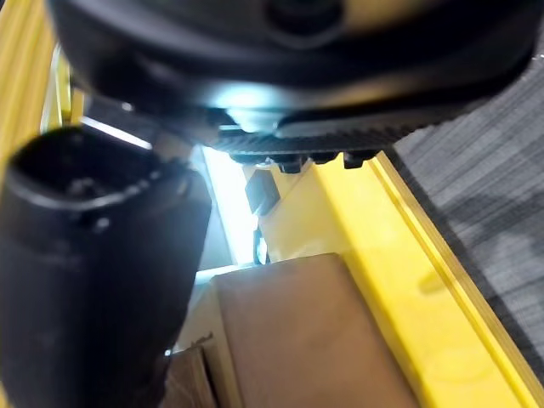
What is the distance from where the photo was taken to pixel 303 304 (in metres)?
0.431

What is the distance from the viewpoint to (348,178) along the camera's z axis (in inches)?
21.58

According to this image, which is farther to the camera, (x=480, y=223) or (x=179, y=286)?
(x=480, y=223)

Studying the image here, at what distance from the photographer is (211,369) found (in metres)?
0.343

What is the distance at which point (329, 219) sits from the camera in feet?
1.953

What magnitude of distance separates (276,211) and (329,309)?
36.5 centimetres

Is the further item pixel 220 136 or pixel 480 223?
pixel 480 223

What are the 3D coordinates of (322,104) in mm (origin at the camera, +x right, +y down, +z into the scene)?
(9, -21, 50)

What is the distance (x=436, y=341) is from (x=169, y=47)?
0.529 metres

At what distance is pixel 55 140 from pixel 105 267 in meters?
0.024

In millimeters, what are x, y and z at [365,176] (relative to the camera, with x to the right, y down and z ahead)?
(177, -66, 517)

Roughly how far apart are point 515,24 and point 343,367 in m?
0.466

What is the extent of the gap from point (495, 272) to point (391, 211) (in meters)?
0.300

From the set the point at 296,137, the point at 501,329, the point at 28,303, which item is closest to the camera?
the point at 28,303

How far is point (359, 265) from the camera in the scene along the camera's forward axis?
20.90 inches

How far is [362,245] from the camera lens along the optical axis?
52.5cm

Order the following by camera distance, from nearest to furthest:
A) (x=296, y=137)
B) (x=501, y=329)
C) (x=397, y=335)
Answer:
(x=296, y=137) → (x=501, y=329) → (x=397, y=335)

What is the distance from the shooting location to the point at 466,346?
38.7 centimetres

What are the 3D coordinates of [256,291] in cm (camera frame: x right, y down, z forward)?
(-3.5, 12.8, 39.9)

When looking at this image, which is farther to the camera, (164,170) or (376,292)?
(376,292)

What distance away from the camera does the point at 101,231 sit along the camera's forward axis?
1.73 inches

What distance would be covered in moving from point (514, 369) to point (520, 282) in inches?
9.86

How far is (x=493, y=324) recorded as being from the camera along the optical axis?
1.214 ft
